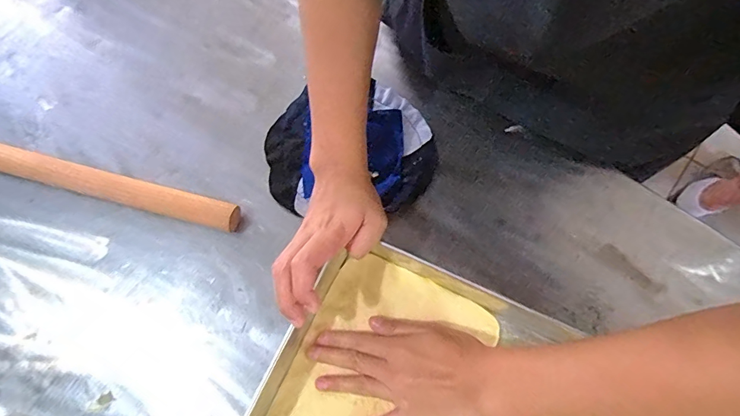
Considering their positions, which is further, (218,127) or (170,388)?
(218,127)

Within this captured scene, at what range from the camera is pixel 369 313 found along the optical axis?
39.6 cm

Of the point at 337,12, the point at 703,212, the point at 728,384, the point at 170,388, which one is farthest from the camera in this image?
the point at 703,212

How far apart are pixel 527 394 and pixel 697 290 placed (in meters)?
0.233

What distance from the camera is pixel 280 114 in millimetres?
461

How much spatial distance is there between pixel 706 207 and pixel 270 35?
125.7 centimetres

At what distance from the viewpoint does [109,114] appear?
465 mm

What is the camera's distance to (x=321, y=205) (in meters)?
0.352

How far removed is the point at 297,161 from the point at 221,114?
0.353ft

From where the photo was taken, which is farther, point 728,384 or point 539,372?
point 539,372

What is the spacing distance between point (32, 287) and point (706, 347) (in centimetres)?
53.1

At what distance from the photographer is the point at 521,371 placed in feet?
0.983

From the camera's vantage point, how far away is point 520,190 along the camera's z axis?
0.448 m

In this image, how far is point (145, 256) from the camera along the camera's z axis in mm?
418

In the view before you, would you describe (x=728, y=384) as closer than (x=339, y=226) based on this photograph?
Yes

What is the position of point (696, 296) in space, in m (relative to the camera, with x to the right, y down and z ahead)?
(0.292, 0.079, 0.405)

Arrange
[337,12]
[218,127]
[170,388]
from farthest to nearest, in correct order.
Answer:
1. [218,127]
2. [170,388]
3. [337,12]

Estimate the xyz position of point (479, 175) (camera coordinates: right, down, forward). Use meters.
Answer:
(0.113, -0.035, 0.452)

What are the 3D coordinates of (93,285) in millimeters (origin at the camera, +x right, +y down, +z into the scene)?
(-272, 76, 408)

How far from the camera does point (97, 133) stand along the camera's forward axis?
45.6 centimetres

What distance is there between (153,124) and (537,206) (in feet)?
1.376

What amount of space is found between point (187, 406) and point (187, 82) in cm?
33.7

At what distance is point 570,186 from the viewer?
44.5 centimetres
